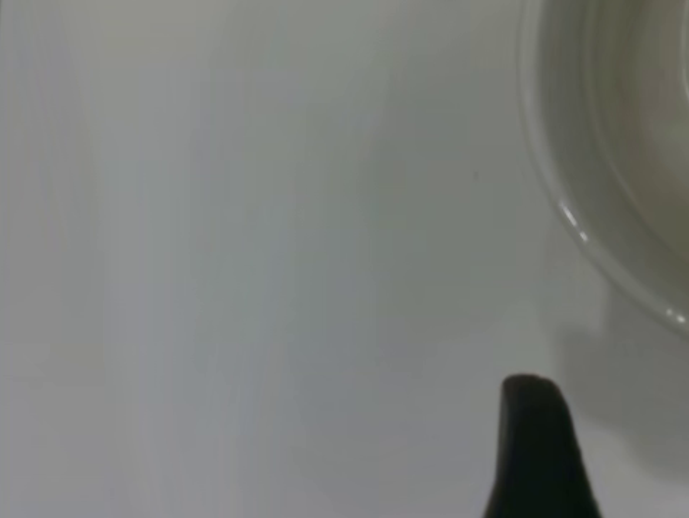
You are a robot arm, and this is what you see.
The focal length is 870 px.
Q: What distance is the surface at [559, 264] from the camera at? (in centimeters) Digits only.
A: 22.0
Q: i need the depth for the surface at [220, 185]
(in centimeters) Digits only.
A: 27.9
Q: How far from the camera would you say the surface at [279, 2] is? (in centimeters) Digits only.
A: 25.1
Q: what is distance of the surface at [85, 103] to the camera
(in centimeters) Digits only.
A: 30.6
Q: Say which is nearer to the lens: the surface at [195, 484] or the surface at [455, 435].
A: surface at [455, 435]
